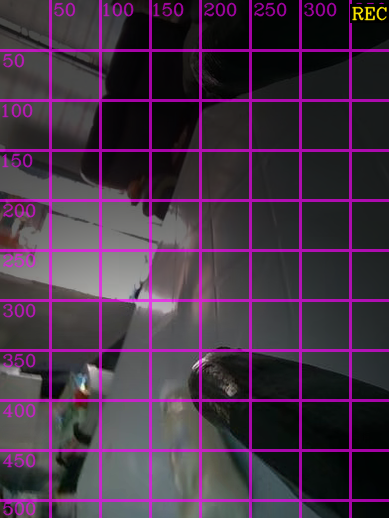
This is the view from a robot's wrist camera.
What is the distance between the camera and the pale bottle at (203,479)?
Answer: ~252 mm
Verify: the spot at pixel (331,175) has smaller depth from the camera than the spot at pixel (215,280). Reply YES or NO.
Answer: YES
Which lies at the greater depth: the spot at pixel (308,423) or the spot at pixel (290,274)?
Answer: The spot at pixel (290,274)
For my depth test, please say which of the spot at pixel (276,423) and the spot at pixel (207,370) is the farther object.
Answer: The spot at pixel (207,370)
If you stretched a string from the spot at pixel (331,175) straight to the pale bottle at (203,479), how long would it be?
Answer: ~213 mm
